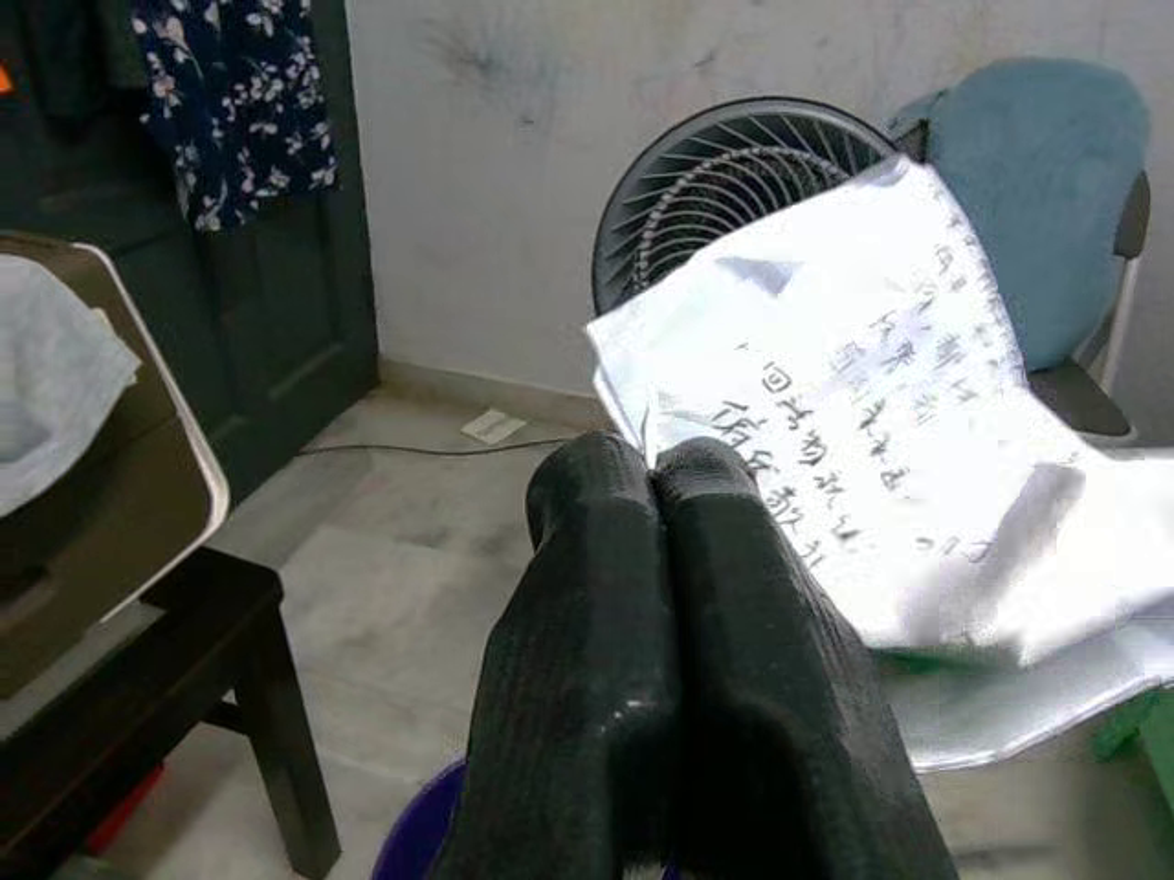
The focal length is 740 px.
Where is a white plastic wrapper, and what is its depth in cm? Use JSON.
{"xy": [863, 461], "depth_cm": 12.3}
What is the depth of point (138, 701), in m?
0.494
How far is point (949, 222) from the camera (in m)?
0.131
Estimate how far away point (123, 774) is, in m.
0.487
